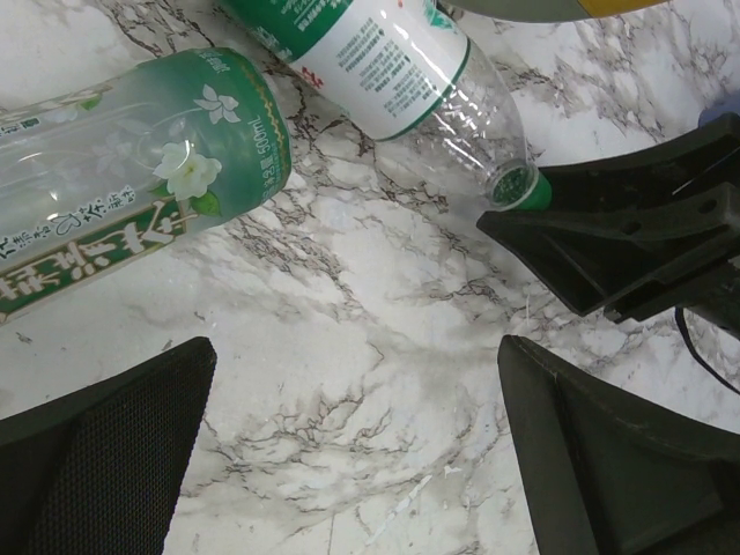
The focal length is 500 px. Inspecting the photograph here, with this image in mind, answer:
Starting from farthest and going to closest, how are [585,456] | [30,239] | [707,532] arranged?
[30,239]
[585,456]
[707,532]

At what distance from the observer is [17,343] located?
0.201 meters

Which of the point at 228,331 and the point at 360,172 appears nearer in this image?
the point at 228,331

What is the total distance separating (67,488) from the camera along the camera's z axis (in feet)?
0.253

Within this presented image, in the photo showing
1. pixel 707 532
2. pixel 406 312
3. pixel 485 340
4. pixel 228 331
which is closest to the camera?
pixel 707 532

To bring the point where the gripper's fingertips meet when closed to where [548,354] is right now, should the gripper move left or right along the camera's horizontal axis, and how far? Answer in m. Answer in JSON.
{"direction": "right", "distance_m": 0.049}

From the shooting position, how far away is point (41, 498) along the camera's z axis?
71 millimetres

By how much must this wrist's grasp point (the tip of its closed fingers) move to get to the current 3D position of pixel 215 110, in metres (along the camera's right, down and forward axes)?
(-0.049, -0.078, 0.024)

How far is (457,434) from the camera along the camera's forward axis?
1.161 feet

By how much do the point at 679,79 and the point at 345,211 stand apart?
0.413 meters

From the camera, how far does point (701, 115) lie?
522 millimetres

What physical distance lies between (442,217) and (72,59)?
21.3cm

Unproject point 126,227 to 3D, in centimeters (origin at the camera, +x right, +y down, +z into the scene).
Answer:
(-8.1, -1.7, 16.7)

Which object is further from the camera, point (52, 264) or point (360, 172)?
point (360, 172)

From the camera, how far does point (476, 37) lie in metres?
0.327

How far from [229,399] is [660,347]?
46.5 centimetres

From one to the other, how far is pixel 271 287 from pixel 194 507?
116 millimetres

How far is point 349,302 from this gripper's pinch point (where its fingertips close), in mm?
142

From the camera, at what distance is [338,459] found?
0.973 feet

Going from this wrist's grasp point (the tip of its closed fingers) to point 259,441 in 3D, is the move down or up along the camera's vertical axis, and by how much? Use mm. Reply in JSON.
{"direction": "down", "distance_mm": 67}

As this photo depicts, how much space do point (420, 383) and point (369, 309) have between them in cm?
6.7

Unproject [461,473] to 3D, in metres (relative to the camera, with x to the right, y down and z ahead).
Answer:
(0.067, 0.143, 0.361)

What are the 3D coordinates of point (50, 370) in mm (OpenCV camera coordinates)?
(-133, 39, 208)

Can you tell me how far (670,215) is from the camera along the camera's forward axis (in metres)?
0.223

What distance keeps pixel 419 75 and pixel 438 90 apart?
1.1cm

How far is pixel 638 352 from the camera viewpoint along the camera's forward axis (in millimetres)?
497

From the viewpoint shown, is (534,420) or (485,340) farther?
(485,340)
